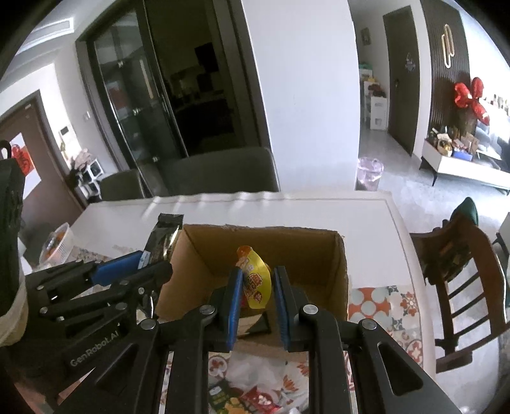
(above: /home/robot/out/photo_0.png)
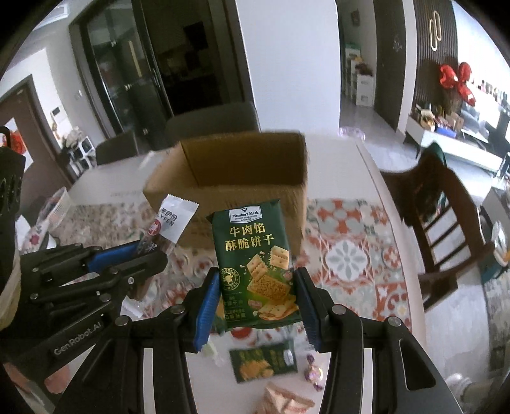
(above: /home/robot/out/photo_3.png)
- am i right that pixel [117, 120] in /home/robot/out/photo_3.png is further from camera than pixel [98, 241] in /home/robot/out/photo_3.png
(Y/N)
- Y
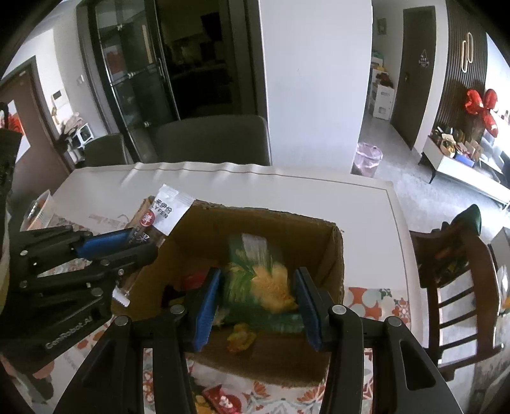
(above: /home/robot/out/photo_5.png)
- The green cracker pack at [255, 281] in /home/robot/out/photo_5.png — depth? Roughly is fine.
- roughly 11 cm
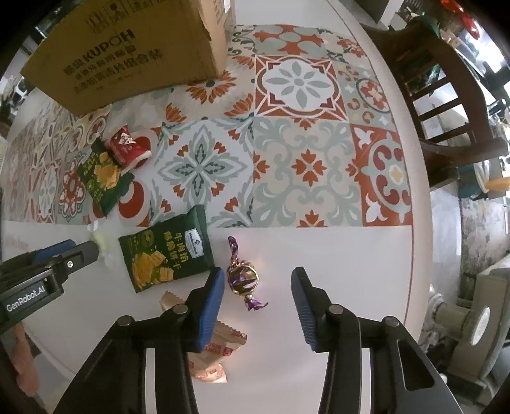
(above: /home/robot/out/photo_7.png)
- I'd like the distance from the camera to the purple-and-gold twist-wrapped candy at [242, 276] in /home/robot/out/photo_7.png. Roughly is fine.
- roughly 13 cm
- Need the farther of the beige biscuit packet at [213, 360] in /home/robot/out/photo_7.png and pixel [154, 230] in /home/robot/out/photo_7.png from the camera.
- pixel [154, 230] in /home/robot/out/photo_7.png
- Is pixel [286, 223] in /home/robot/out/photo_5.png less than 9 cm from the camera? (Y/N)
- N
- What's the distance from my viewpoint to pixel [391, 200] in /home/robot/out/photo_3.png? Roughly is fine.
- roughly 36 cm
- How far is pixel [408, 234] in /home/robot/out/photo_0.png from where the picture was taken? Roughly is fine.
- roughly 36 cm
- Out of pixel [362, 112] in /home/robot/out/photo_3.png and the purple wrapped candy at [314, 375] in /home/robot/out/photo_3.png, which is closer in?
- the purple wrapped candy at [314, 375] in /home/robot/out/photo_3.png
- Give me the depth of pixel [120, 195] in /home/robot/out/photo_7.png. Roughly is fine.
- roughly 15 cm
